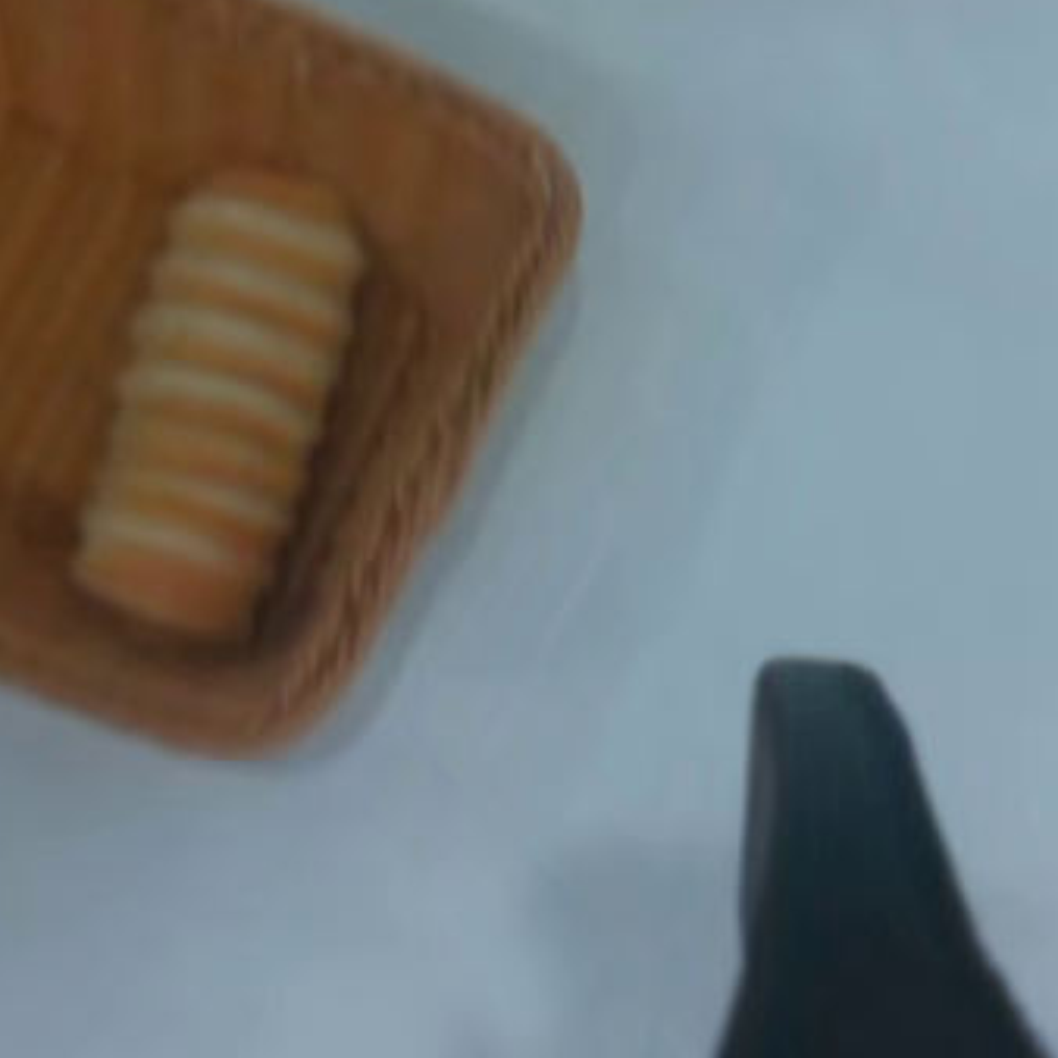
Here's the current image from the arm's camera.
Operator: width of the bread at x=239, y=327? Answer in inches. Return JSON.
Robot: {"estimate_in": 2.3}
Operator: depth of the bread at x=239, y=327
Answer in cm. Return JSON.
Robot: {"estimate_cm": 55.3}
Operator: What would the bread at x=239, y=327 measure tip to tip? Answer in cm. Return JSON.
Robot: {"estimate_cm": 13.9}
